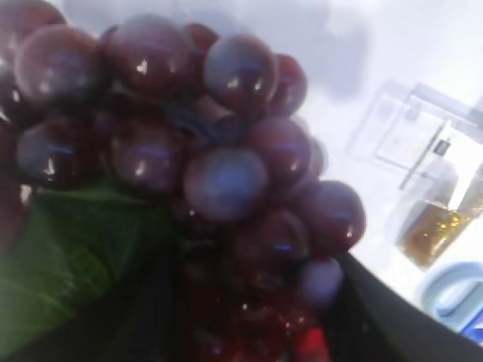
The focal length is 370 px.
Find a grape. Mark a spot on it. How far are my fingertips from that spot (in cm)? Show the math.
Where the fingertips would meet: at (249, 266), depth: about 12.0 cm
Grape: at (226, 181), depth: about 8.2 cm
Ahead = object depth - fingertip depth = 8.2 - 12.0 = -3.8 cm
Right of the fingertips: about -0.6 cm
Down from the fingertips: about -2.9 cm
Total distance = sqrt(ahead^2 + right^2 + down^2) = sqrt((-3.8)^2 + (-0.6)^2 + (-2.9)^2) = 4.8 cm
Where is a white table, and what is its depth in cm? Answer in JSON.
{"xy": [347, 46], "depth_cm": 12.1}
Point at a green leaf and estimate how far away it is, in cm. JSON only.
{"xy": [68, 264], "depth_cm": 9.2}
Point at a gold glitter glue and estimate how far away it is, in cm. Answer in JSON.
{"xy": [430, 234], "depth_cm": 14.9}
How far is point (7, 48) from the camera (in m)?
0.09
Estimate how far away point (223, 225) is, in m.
0.09
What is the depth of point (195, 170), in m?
0.08
